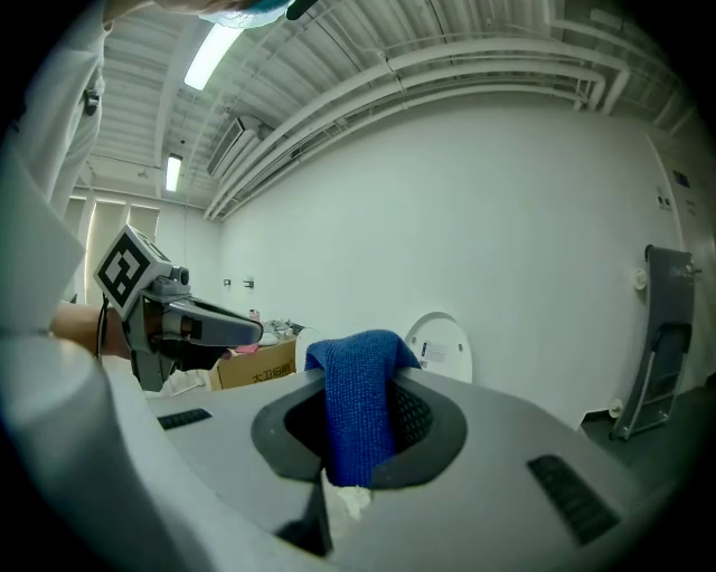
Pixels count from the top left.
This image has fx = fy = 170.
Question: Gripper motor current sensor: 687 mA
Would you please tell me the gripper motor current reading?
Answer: The gripper motor current reading is 687 mA.

Question: Range to the toilet lid at (442, 350)? (Unit: centimetres)
Answer: 86.8 cm

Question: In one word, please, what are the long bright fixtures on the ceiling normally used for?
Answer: Lighting

Question: Tell me: point (439, 287) or the cloth at (358, 415), which is nearer the camera?
Answer: The cloth at (358, 415)

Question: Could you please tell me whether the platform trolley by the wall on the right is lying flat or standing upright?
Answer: The trolley is standing upright.

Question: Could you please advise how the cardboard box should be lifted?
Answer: Support it from underneath.

